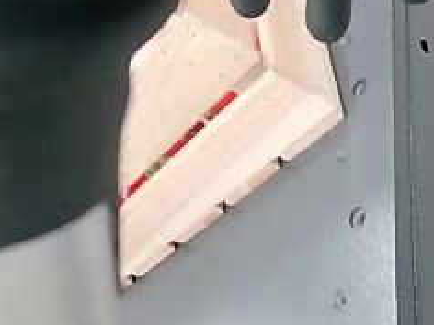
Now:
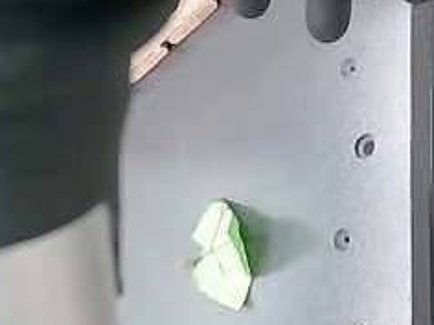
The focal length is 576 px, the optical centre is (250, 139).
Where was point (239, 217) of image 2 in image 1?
out of view
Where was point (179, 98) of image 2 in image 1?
[180, 299]
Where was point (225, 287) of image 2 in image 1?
out of view
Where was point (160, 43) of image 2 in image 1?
[166, 242]
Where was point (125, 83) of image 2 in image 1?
on the gripper
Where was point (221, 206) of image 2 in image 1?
out of view
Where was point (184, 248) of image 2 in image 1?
out of view
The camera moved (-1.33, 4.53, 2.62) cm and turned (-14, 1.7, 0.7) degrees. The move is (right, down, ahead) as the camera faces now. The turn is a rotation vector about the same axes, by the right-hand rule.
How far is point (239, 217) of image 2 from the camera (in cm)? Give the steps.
Match in image 1: out of view, so can't triangulate
Depth ≈ 34.1 cm
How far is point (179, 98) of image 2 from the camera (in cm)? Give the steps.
Match in image 1: (180, 299)
Lens distortion: small
With the camera's turn undone = (180, 299) rotated by (14, -1.7, -0.7) degrees = (166, 156)
Shift in y = 156 − 98 = 58 px
Pixels from centre = 156 − 139 = 17 px
Depth = (focal length × move down − pixels from centre × move ahead) ÷ shift = (576 × 4.53 − 17 × 2.62) ÷ 58 = (2609.28 − 44.54) ÷ 58 = 2564.74 ÷ 58 = 44.2 cm
